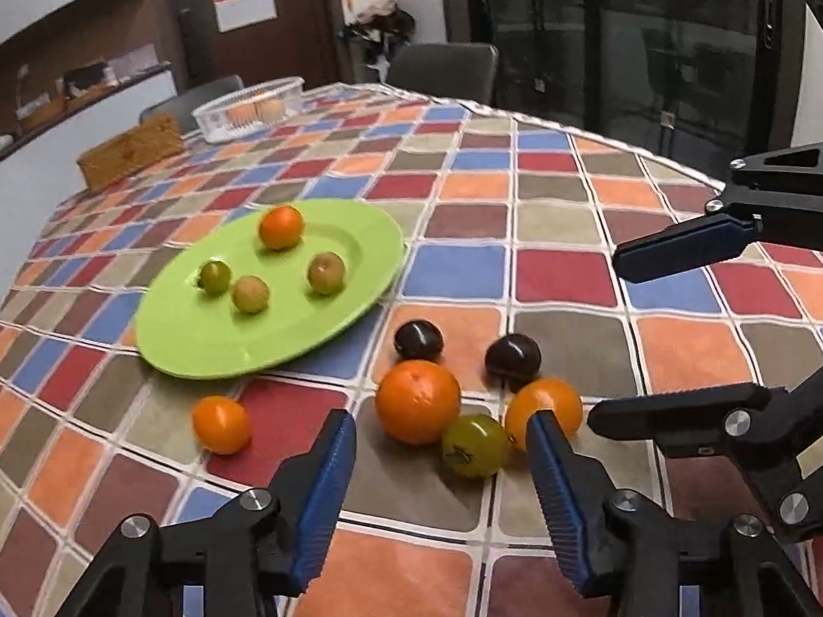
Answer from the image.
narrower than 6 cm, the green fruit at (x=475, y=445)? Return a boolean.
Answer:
True
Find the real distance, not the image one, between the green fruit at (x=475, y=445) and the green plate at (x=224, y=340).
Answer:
18.8 cm
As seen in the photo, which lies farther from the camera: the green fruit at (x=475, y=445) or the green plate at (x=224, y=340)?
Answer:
The green plate
